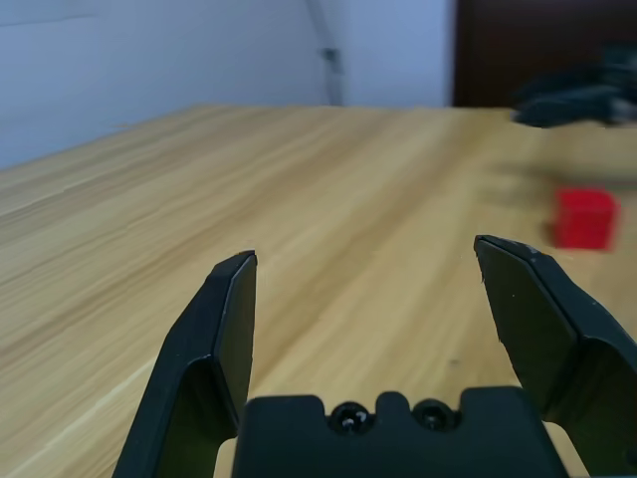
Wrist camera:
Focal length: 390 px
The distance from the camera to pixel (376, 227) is 40 cm.
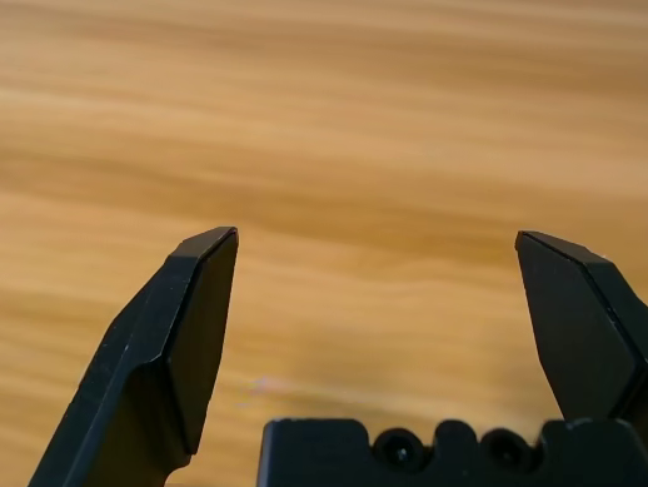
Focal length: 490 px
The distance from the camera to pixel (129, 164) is 31 cm.
